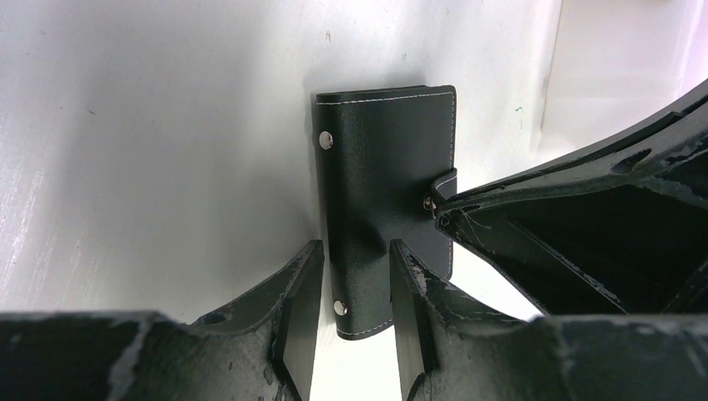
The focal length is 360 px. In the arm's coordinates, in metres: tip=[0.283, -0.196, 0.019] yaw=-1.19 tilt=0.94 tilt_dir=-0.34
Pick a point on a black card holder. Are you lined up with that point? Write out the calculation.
Black card holder: pixel (384, 129)
Where the gripper would land, going straight down: (355, 246)
Gap right in the picture ~ 0.014 m
Gap up in the picture ~ 0.047 m
Picture right, in the arm's axes = (cos(yaw), sin(yaw)) = (cos(-1.19), sin(-1.19)) = (0.372, -0.928)
Picture up, in the arm's axes = (-sin(yaw), cos(yaw)) = (0.928, 0.372)
Move = gap right * picture right + gap up * picture up = 0.014 * (0.372, -0.928) + 0.047 * (0.928, 0.372) = (0.049, 0.004) m
New position = tip + move = (0.283, -0.196) + (0.049, 0.004) = (0.332, -0.192) m
Length of the move = sqrt(0.049**2 + 0.004**2) = 0.049 m
Lined up (within 0.02 m)? 0.049 >= 0.02, so no
